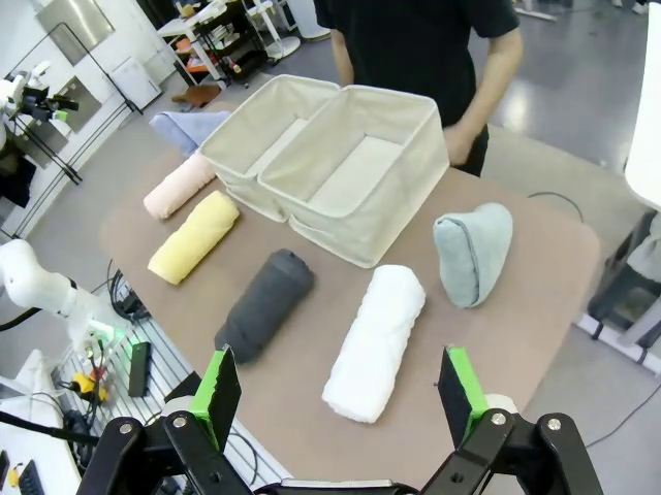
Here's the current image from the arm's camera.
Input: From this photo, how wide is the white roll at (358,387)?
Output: approximately 8.1 centimeters
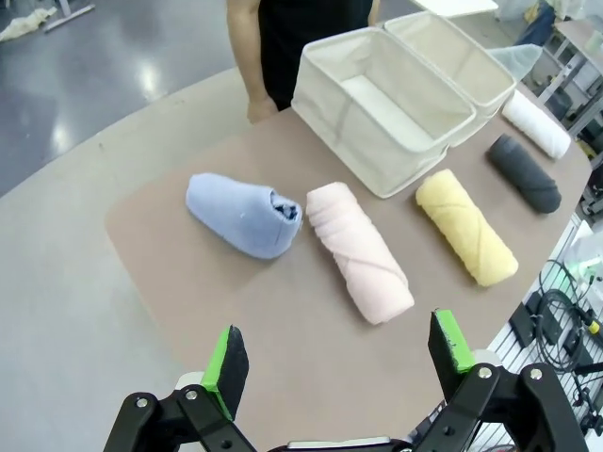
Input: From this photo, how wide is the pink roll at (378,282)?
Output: approximately 7.5 centimeters
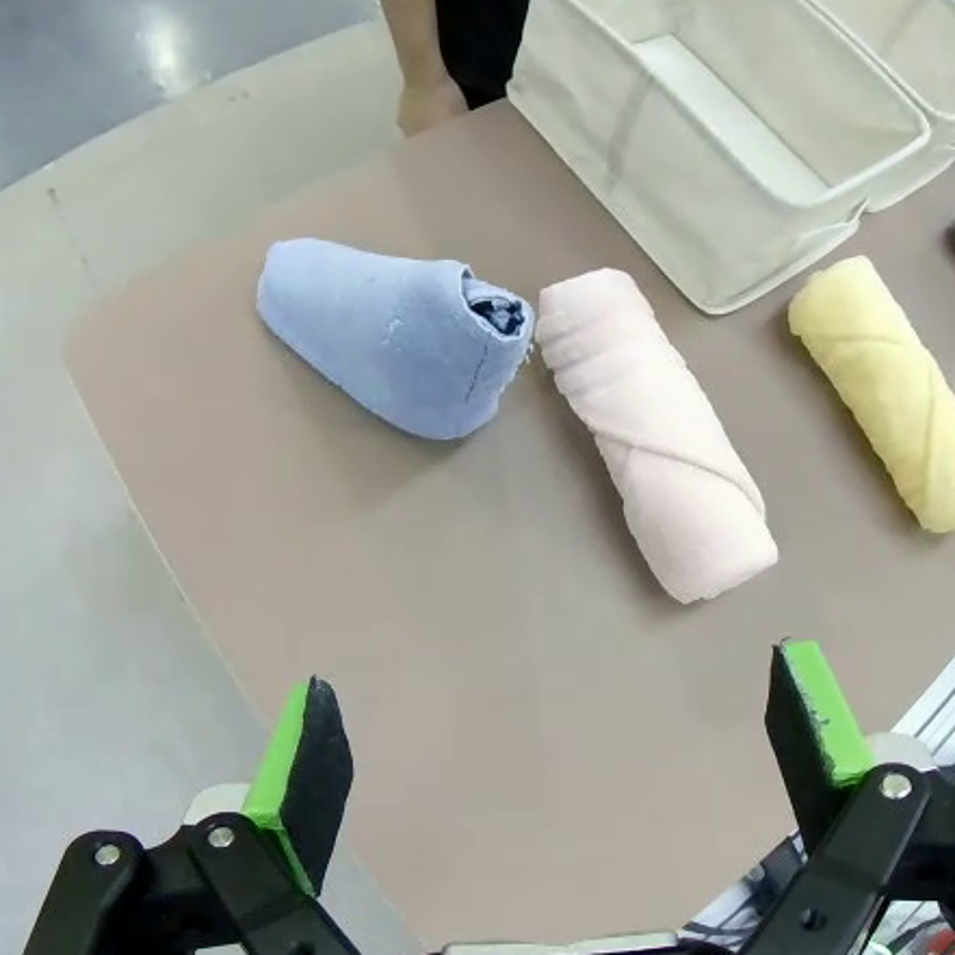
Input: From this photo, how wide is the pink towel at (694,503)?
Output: approximately 7.5 centimeters
